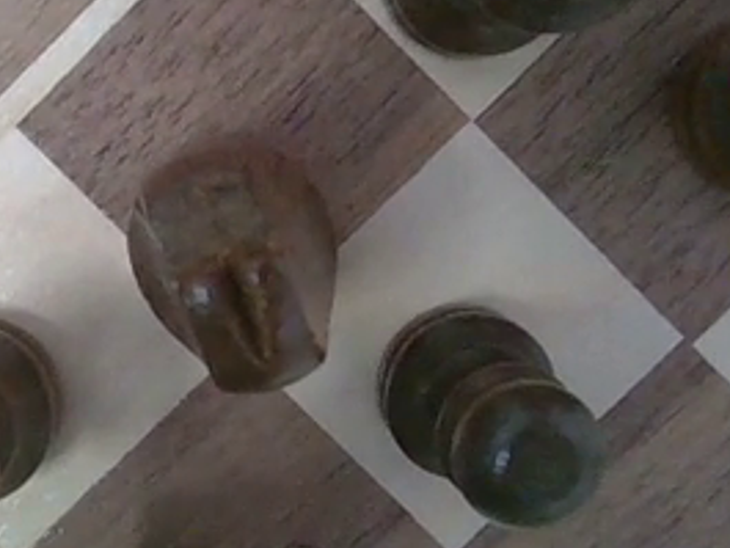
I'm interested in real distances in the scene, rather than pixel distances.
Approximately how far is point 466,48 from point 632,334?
0.032 metres

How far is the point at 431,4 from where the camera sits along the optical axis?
0.091 metres

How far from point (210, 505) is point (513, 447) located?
36 mm

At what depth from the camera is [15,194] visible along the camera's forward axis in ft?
0.324

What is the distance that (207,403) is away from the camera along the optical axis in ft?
0.341

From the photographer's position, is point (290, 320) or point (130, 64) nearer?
point (290, 320)

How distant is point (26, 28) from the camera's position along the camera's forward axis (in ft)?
0.318

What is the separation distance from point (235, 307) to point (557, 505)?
0.031m

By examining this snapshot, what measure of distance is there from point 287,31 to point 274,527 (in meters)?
0.048

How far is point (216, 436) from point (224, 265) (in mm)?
42

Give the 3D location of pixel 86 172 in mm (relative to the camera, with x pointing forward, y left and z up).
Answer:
(99, 26, 10)

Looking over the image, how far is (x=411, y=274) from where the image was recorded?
10.5 centimetres

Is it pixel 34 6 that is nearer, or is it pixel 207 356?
pixel 207 356

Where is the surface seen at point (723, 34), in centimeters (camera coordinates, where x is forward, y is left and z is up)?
(10.3, -3.2, 2.2)

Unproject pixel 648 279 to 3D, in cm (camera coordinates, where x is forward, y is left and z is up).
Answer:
(10.8, -2.6, 0.0)

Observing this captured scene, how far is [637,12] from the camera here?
0.105 meters

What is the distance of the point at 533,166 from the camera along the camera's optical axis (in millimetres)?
105

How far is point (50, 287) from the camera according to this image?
0.100 metres

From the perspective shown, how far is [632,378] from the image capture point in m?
0.109

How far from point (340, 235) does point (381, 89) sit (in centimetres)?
1.4
